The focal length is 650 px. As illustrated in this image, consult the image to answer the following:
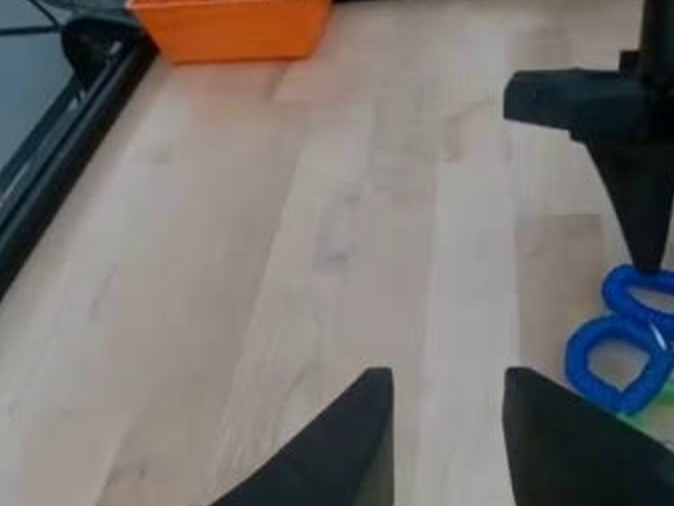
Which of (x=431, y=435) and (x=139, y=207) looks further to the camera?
(x=139, y=207)

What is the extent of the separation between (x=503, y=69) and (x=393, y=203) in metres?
0.160

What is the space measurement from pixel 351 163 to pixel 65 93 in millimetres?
2200

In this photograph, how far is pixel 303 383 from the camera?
1.034ft

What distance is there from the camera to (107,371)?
0.343 metres

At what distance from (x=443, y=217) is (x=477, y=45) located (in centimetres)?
19.4

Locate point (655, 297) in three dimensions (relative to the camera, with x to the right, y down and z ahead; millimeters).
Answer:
(159, 22, 312)

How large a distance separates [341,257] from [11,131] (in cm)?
219.3

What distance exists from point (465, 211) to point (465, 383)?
11.9cm

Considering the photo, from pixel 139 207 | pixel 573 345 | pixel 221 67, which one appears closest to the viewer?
pixel 573 345

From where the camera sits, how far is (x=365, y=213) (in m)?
0.393

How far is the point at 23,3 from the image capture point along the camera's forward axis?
9.757ft

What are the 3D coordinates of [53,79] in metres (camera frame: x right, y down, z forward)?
(-1.026, -0.630, 2.441)

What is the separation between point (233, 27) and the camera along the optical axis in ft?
1.705

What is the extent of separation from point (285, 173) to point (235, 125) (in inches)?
2.97

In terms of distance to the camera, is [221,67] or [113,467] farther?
[221,67]

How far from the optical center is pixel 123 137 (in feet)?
1.629

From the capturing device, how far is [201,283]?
37.6cm

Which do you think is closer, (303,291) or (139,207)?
(303,291)

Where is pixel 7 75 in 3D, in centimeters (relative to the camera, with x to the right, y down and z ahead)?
(-122.9, -66.4, 252.4)

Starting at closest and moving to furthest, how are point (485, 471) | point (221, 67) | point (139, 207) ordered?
point (485, 471) < point (139, 207) < point (221, 67)

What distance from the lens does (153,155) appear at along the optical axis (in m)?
0.473

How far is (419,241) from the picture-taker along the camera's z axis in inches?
14.52
